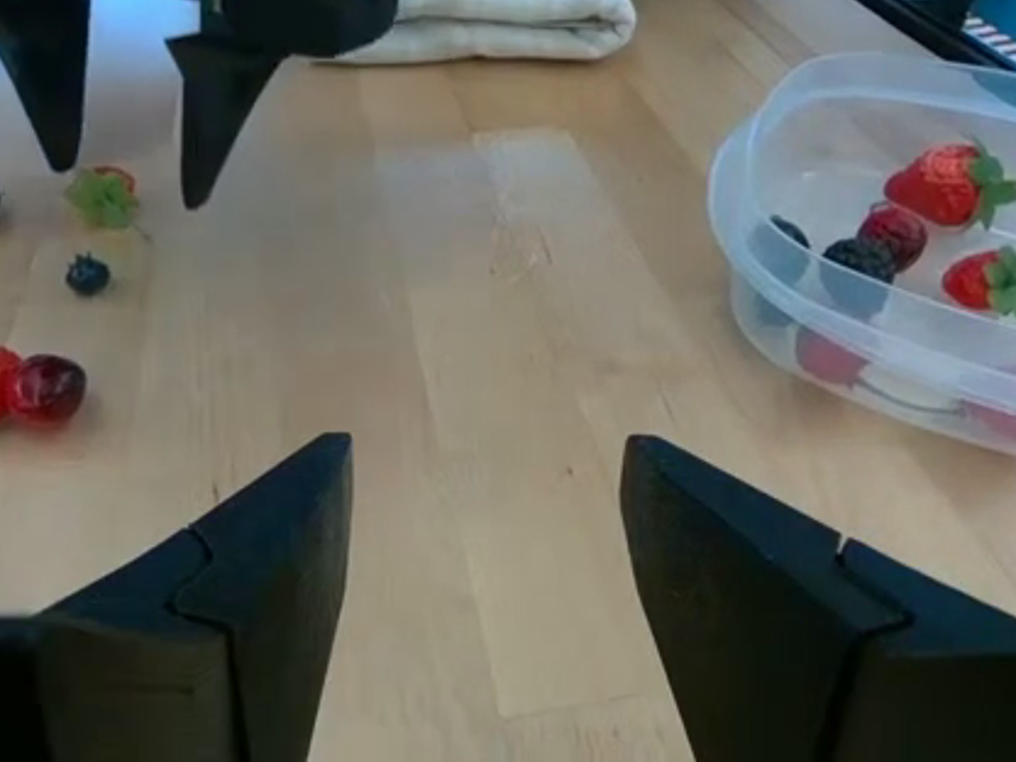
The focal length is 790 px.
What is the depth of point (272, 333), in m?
0.273
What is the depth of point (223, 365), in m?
0.262
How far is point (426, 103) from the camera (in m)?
0.395
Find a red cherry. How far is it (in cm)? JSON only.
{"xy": [47, 391], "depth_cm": 23.3}
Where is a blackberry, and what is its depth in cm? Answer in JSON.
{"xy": [860, 294], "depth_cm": 21.5}
